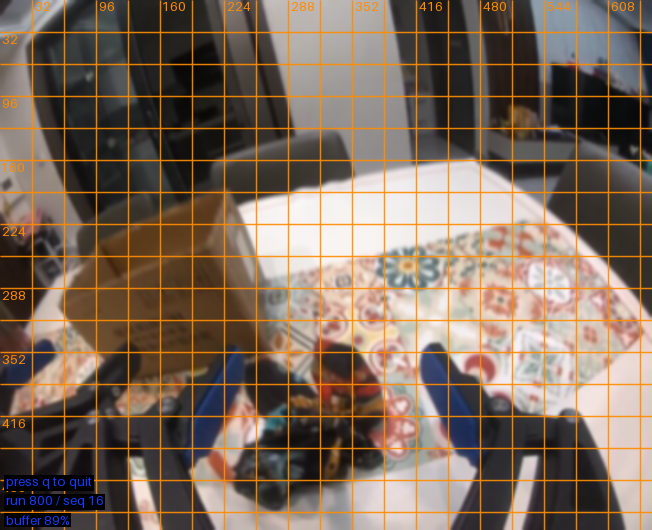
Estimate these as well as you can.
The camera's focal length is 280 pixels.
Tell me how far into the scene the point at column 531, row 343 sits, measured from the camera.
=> 23.8 cm
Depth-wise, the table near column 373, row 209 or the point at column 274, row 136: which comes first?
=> The table near column 373, row 209
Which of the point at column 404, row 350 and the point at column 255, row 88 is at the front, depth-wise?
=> The point at column 404, row 350
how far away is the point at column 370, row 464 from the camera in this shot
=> 18.7 cm
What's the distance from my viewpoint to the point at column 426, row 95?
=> 291.0 cm
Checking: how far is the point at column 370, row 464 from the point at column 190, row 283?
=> 22.2 cm
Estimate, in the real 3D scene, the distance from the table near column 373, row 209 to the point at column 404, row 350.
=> 30.8 cm
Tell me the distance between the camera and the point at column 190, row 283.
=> 23.0 cm
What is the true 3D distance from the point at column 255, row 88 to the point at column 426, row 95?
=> 258.4 cm
